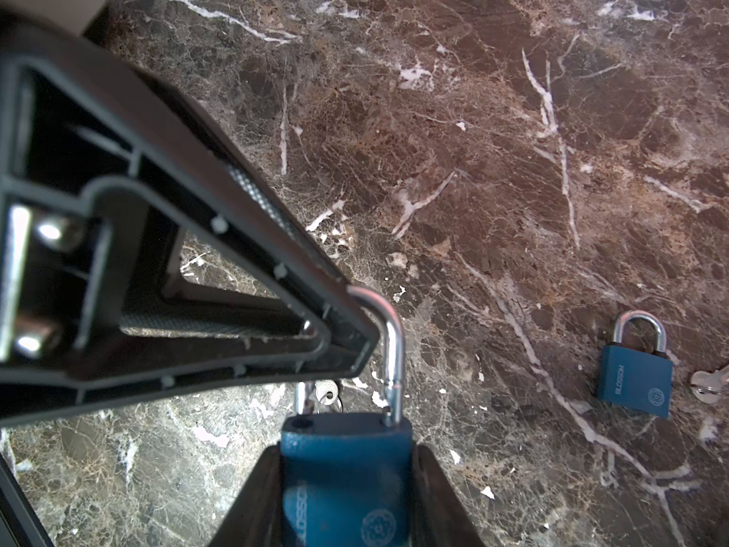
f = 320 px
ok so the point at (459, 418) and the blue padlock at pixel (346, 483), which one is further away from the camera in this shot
the point at (459, 418)

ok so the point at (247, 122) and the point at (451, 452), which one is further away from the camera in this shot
the point at (247, 122)

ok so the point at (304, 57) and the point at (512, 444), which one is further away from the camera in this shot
the point at (304, 57)

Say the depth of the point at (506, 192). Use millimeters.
261 mm

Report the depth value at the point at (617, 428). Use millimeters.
220 mm

